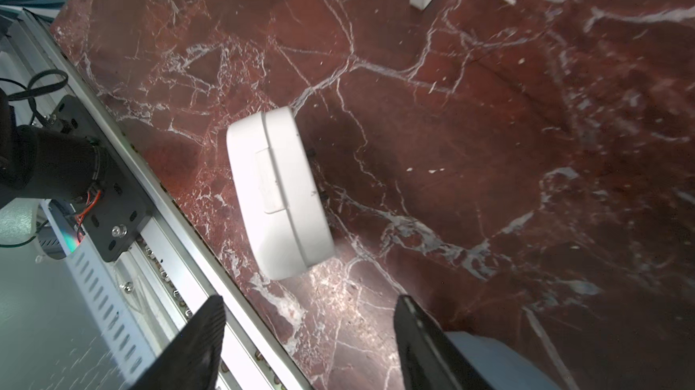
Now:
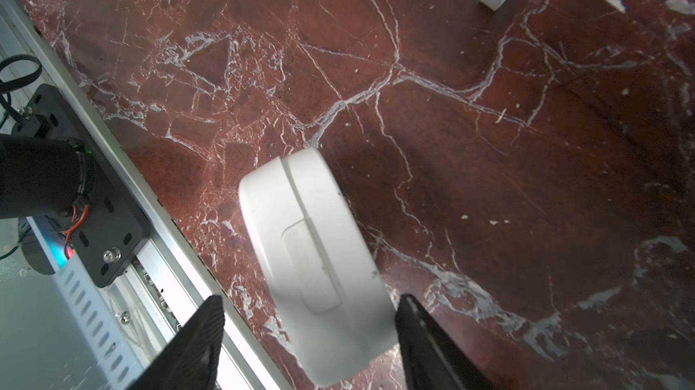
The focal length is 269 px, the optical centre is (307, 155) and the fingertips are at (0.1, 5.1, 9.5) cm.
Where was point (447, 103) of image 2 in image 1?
[391, 82]
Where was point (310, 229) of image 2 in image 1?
[271, 155]
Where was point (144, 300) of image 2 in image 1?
[145, 272]
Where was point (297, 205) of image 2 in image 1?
[265, 140]
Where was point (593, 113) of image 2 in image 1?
[500, 79]
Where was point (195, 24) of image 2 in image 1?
[194, 38]
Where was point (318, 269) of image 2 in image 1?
[272, 182]
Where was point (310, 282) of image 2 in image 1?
[265, 191]
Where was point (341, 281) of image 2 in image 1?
[287, 193]
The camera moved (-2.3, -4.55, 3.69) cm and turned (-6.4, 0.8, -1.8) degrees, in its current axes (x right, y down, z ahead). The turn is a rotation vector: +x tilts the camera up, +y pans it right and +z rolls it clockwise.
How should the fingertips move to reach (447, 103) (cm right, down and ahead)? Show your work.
Same point in image 1: (391, 82)
Lens distortion: small
Corrected for the turn = (391, 82) rotated by (6.4, -0.8, 1.8) degrees = (393, 52)
Disparity in x = 393 - 447 = -54 px
Pixels from centre = 393 - 307 = 86 px
Depth = (focal length × move right - pixels from centre × move ahead) / disparity = (269 × (-2.3) - 86 × 3.69) / (-54) = (-618.7 - 317.34) / (-54) = -936.04 / (-54) = 17.3 cm
Right of the camera ≈ 9.0 cm
Down from the camera ≈ -3.1 cm
Offset = (right, down, depth) - fingertips = (9.0, -3.1, 17.3) - (0.1, 5.1, 9.5) = (8.9, -8.2, 7.8) cm
Would closing now pinch that exact spot? no
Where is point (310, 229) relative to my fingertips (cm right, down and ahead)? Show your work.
Same point in image 1: (271, 155)
Lens distortion: small
Corrected for the turn = (271, 155) rotated by (6.4, -0.8, 1.8) degrees = (267, 124)
Disparity in y = 124 - 229 = -105 px
Pixels from centre = 124 - 155 = -31 px
Depth = (focal length × move down - pixels from centre × move ahead) / disparity = (269 × (-4.55) - (-31) × 3.69) / (-105) = (-1223.95 - (-114.39)) / (-105) = -1109.56 / (-105) = 10.6 cm
Right of the camera ≈ 0.1 cm
Down from the camera ≈ 2.7 cm
Offset = (right, down, depth) - fingertips = (0.1, 2.7, 10.6) - (0.1, 5.1, 9.5) = (0.0, -2.4, 1.1) cm
Would closing now pinch that exact spot? no
